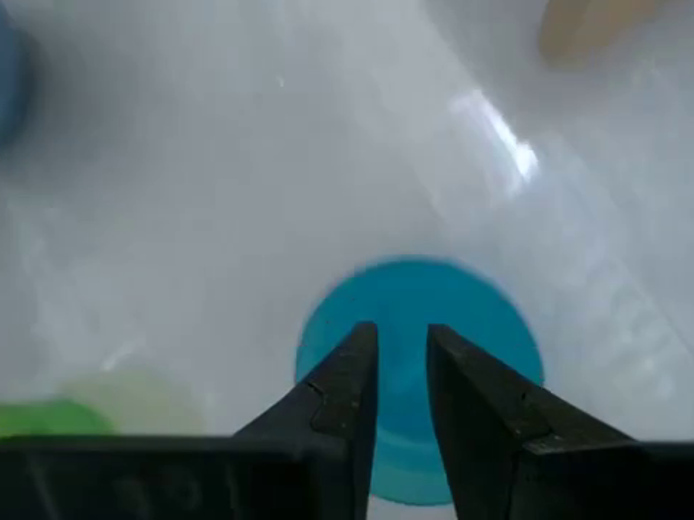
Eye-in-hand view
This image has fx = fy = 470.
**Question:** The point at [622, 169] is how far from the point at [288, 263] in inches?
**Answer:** 8

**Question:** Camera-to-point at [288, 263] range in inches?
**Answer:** 12

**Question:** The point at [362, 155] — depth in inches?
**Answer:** 11

